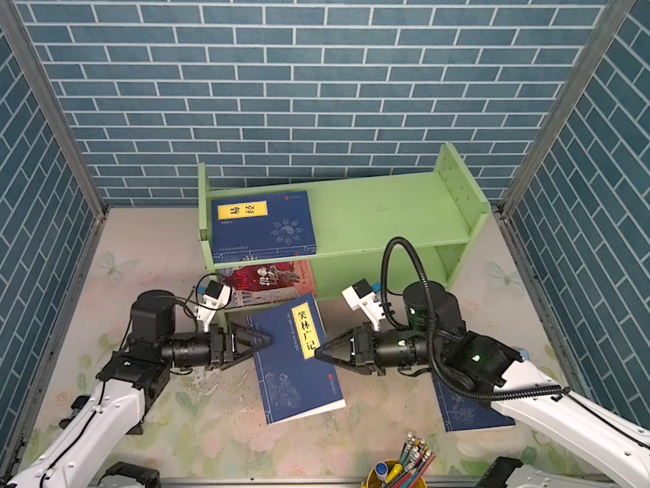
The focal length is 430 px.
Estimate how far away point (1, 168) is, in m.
0.859
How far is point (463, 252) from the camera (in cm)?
83.4
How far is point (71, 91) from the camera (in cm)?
101.1
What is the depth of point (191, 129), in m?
1.090
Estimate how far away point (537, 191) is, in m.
1.152
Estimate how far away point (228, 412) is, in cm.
87.4
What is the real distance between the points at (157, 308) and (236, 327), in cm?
13.0
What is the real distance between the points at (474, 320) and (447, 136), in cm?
46.6
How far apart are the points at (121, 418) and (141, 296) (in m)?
0.185
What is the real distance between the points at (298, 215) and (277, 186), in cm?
12.0
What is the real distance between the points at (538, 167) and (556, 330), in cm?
42.6
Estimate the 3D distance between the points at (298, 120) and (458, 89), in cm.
38.2
